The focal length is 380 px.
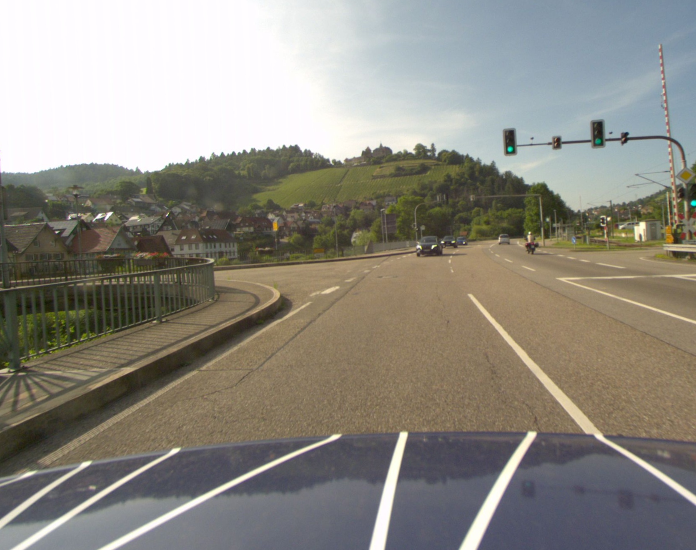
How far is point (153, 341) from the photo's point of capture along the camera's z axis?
669 cm

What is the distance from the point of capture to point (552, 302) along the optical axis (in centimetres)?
976

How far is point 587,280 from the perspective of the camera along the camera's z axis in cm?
1395

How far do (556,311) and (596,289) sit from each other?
14.4 ft

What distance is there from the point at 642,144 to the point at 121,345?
21.0 metres

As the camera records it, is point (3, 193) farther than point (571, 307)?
Yes

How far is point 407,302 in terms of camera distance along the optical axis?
1119 cm

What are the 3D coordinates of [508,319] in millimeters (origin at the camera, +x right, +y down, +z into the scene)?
(3596, 996, 8059)

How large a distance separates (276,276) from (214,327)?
38.5ft

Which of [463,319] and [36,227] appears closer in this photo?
[463,319]

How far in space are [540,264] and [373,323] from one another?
19.3 m

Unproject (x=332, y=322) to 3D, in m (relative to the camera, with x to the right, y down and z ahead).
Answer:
(-0.24, 0.96, 8.05)

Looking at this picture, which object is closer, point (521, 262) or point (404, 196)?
point (521, 262)

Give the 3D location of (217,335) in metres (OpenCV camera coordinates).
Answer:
(-2.04, 0.95, 6.71)

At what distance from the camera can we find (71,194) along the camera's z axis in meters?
23.2

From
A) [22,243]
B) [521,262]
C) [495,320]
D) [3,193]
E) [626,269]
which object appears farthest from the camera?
[22,243]

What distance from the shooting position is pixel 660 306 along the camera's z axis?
27.1 feet

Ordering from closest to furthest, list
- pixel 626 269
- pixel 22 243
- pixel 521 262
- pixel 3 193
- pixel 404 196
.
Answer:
pixel 3 193 < pixel 626 269 < pixel 521 262 < pixel 404 196 < pixel 22 243

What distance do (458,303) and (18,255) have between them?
85.4 meters

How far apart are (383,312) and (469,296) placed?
4.30m

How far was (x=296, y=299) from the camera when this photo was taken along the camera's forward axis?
11373 millimetres

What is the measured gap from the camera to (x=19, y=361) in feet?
16.8

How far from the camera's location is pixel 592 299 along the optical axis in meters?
9.75
